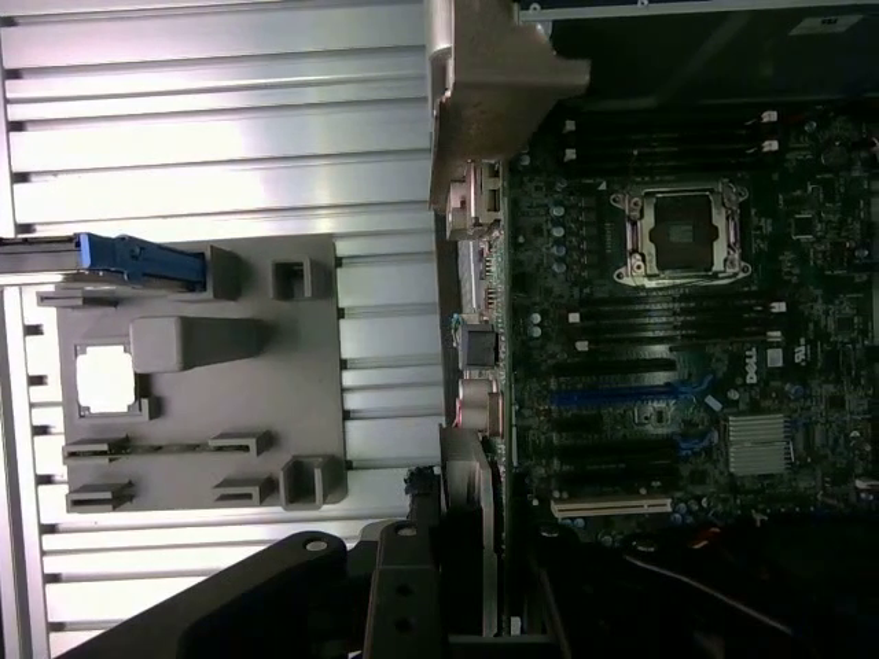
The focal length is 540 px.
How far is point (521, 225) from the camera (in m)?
0.398
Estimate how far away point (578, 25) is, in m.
0.253
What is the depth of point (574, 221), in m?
0.397
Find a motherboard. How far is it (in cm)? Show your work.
Pixel: (688, 253)
Endpoints: (683, 113), (683, 523)
Size in the image = 523 − 113 = 410 px
True size ≈ 30.3 cm
Distance = focal length × true size ÷ size in the image = 540 × 30.3 ÷ 410 = 39.9 cm
